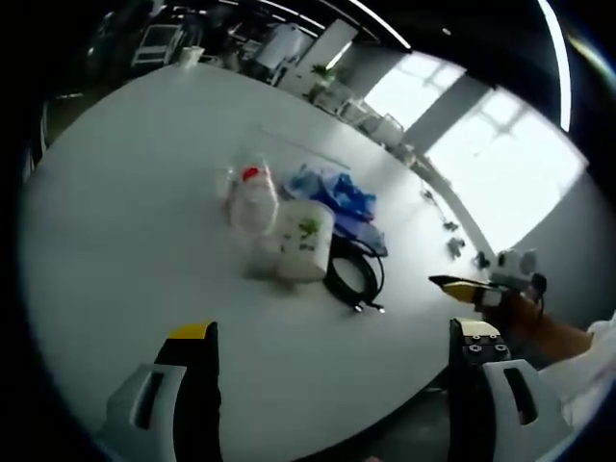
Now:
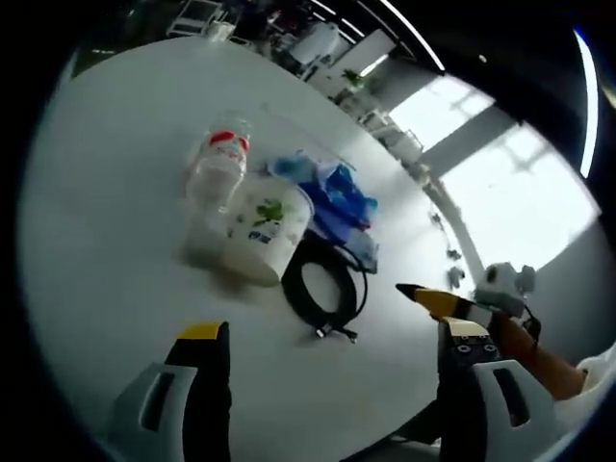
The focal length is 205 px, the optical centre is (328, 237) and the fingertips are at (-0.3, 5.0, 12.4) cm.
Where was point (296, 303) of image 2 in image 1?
[335, 290]
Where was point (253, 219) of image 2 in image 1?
[299, 235]
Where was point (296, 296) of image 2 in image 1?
[334, 285]
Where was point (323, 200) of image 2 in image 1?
[334, 205]
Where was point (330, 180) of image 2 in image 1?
[336, 188]
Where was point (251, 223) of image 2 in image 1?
[299, 238]
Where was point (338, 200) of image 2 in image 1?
[345, 202]
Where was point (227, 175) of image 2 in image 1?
[267, 204]
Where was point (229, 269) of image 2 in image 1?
[284, 275]
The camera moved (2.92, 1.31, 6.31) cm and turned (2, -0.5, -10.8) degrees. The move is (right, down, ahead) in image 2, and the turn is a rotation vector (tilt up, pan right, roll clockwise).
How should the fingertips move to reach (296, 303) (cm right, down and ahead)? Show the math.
Same point in image 1: (335, 290)
Lens distortion: small
With the camera's turn undone = (335, 290) rotated by (-2, 0.5, 10.8) degrees = (326, 298)
Parallax in x = 326 - 296 = 30 px
Pixels from centre = 326 - 328 = -2 px
Depth = (focal length * move right - pixels from centre * move ahead) / parallax = (205 * 2.92 - (-2) * 6.31) / 30 = (598.6 - (-12.62)) / 30 = 611.22 / 30 = 20.4 cm
Right of the camera ≈ -3.3 cm
Down from the camera ≈ 6.8 cm
From the fingertips = (right, down, depth) - fingertips = (-3.3, 6.8, 20.4) - (-0.3, 5.0, 12.4) = (-3.0, 1.8, 8.0) cm
Between the fingers? no
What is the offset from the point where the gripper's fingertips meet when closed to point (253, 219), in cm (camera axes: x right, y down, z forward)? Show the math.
Same point in image 1: (299, 235)
Lens distortion: too large to triangulate
Depth ≈ 15.1 cm
Right of the camera ≈ -5.8 cm
Down from the camera ≈ -1.4 cm
From the fingertips = (right, down, depth) - fingertips = (-5.8, -1.4, 15.1) - (-0.3, 5.0, 12.4) = (-5.5, -6.4, 2.7) cm
Between the fingers? no
